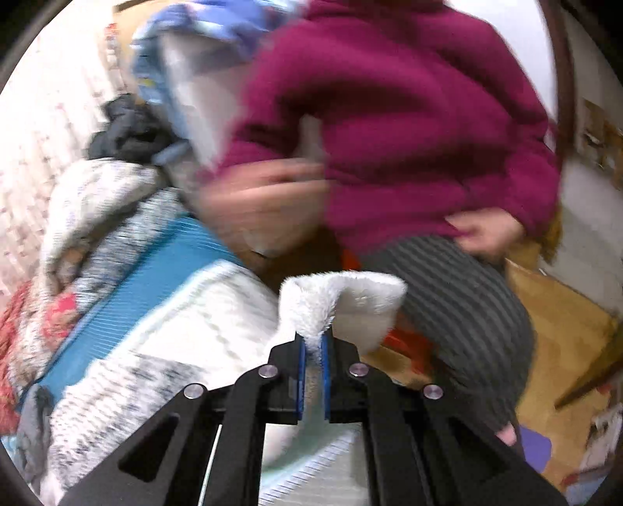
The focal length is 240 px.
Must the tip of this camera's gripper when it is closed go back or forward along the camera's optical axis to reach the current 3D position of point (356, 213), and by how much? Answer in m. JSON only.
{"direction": "forward", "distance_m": 0.218}

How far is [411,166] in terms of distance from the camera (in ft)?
0.905

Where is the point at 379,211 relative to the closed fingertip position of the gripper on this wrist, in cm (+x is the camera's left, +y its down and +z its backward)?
(-9.5, -10.9, -19.8)

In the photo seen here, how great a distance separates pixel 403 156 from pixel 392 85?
0.303 ft

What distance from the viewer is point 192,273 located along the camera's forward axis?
47.5cm

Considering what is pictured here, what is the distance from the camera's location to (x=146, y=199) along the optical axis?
1.903ft

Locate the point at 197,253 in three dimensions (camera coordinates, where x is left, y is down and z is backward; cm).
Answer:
(27.0, -2.1, -51.5)

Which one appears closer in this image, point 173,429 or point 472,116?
point 173,429

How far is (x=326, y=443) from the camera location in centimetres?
20.1

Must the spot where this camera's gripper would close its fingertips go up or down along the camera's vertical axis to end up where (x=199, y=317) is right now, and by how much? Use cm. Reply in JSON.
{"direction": "down", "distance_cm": 6.2}

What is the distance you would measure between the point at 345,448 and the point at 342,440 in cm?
1.0

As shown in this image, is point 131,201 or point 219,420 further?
point 131,201

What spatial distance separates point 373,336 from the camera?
0.485 feet

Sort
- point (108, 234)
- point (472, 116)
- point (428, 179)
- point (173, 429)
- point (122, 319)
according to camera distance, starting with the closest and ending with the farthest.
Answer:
point (173, 429), point (472, 116), point (428, 179), point (122, 319), point (108, 234)

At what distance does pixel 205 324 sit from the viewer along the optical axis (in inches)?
14.61

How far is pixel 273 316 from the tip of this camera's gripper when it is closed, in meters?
0.258

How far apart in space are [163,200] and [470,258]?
752 millimetres

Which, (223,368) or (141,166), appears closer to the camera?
(223,368)

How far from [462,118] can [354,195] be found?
0.641 feet

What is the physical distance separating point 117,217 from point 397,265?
0.754 m

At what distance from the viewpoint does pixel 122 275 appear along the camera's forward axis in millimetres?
541

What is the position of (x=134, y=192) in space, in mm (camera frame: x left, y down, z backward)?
(528, -208, -544)

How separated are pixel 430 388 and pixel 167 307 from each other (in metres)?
0.493

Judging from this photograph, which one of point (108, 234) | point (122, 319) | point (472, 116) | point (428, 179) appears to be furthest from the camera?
point (108, 234)

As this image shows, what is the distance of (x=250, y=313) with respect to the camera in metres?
0.377

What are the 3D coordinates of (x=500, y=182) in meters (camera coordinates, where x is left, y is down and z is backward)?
(-0.276, -0.117, -0.254)

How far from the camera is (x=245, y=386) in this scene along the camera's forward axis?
67mm
